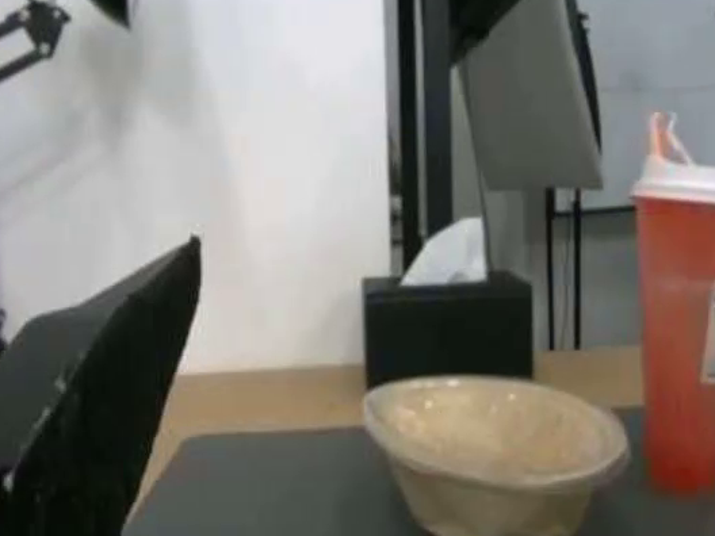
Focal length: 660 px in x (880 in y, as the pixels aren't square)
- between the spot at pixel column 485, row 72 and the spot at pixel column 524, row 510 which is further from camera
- The spot at pixel column 485, row 72.
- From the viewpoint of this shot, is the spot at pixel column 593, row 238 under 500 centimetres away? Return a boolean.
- True
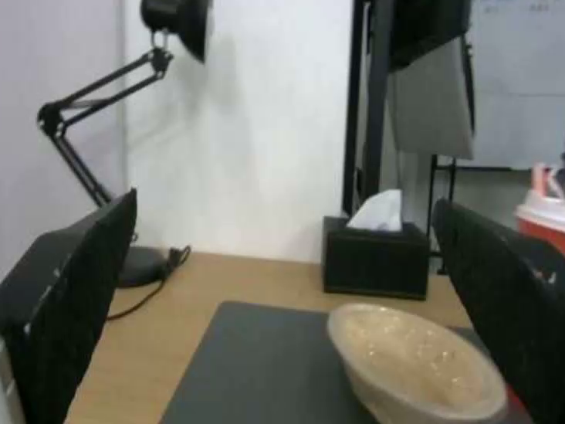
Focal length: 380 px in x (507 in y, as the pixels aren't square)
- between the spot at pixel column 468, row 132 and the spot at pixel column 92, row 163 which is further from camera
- The spot at pixel column 468, row 132.
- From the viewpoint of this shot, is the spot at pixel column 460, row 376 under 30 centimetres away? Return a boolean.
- False
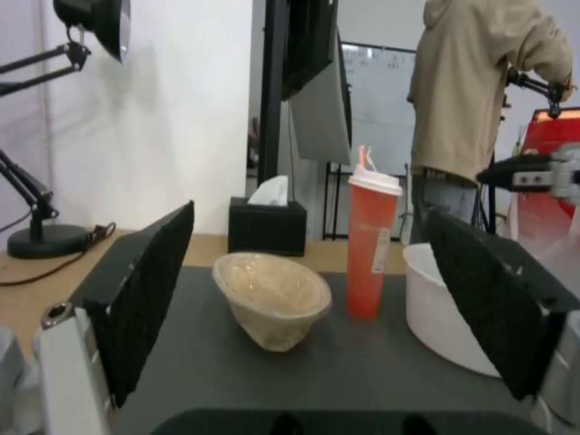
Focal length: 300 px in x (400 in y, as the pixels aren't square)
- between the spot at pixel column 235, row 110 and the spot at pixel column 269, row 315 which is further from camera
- The spot at pixel column 235, row 110.
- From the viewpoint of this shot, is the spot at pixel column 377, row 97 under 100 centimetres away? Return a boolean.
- False
